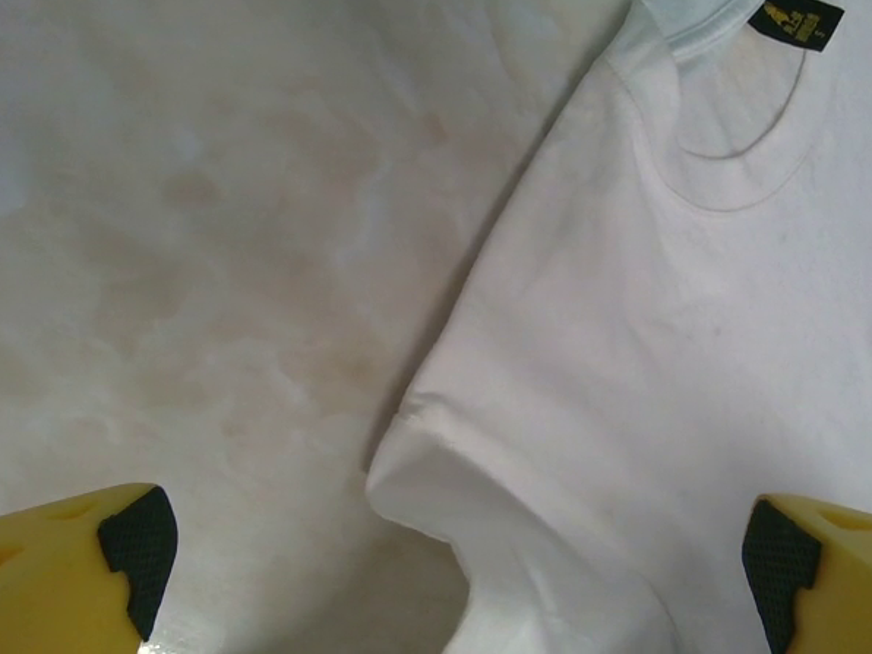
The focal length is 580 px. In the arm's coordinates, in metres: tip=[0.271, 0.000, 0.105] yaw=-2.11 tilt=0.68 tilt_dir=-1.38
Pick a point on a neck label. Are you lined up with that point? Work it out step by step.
Neck label: at (795, 16)
Where the gripper would land if lowered vertically: (299, 413)
Gap right in the image: about 0.231 m
Gap up in the image: about 0.170 m
Image right, in the arm's axes = (cos(yaw), sin(yaw)) = (cos(-2.11), sin(-2.11)) = (-0.513, -0.858)
Image up, in the arm's axes = (-sin(yaw), cos(yaw)) = (0.858, -0.513)
Move = gap right * image right + gap up * image up = 0.231 * (-0.513, -0.858) + 0.170 * (0.858, -0.513) = (0.027, -0.285) m
Goal = tip + move = (0.271, 0.000) + (0.027, -0.285) = (0.298, -0.285) m
Distance to move = sqrt(0.027^2 + (-0.285)^2) = 0.286 m
Lined up (within 0.02 m)? 0.286 >= 0.02, so no
